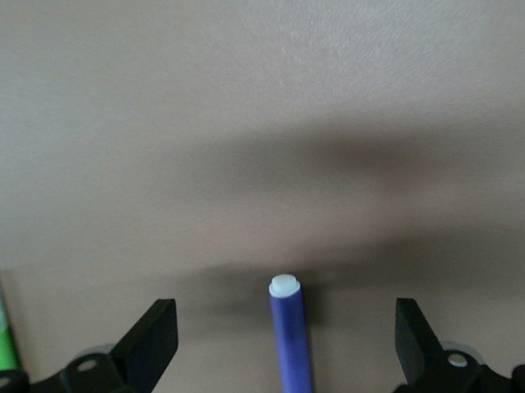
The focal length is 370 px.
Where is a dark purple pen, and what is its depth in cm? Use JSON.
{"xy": [291, 340], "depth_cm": 17.5}
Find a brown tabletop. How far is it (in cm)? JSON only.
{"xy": [317, 48], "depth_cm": 15.7}
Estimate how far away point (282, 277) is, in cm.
17.7
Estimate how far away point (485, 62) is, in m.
0.150
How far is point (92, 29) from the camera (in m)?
0.167
